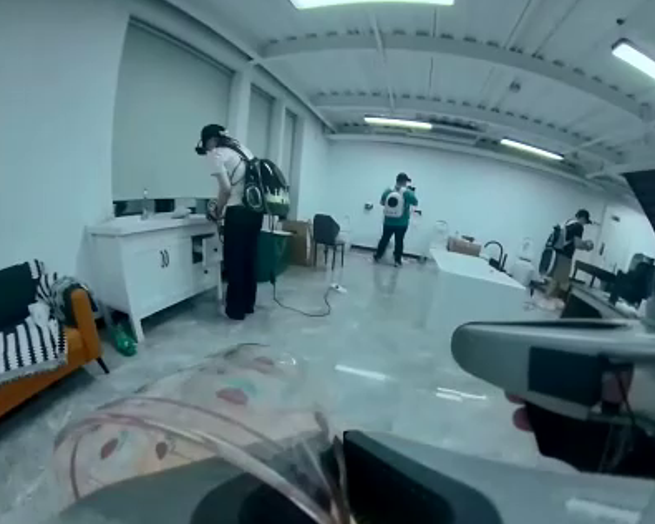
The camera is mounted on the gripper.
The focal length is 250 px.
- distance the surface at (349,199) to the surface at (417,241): 1.67m
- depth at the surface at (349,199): 5.33m
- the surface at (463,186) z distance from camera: 4.57m
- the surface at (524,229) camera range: 4.30m
